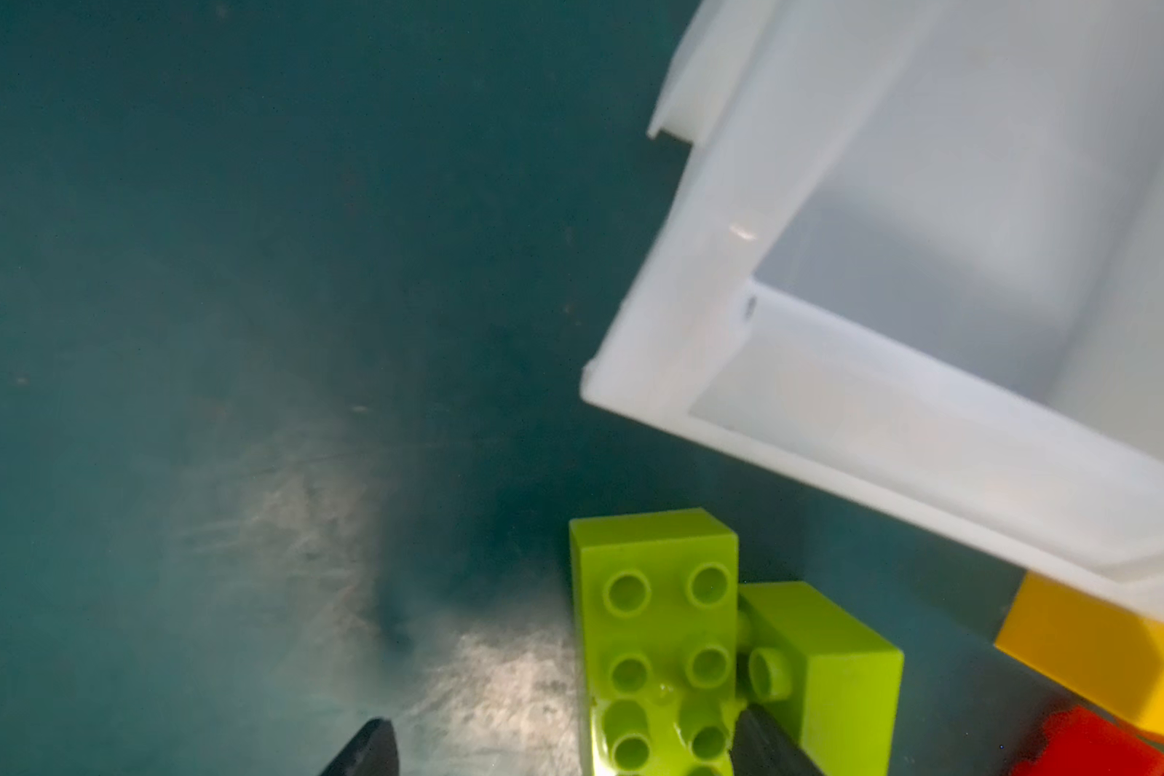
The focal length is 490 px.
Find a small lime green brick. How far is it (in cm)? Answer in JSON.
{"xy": [650, 563], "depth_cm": 9.4}
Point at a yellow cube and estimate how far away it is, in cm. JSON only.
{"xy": [1072, 647], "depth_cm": 11.2}
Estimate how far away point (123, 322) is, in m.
0.095
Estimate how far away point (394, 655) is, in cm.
11.1
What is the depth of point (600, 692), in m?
0.096
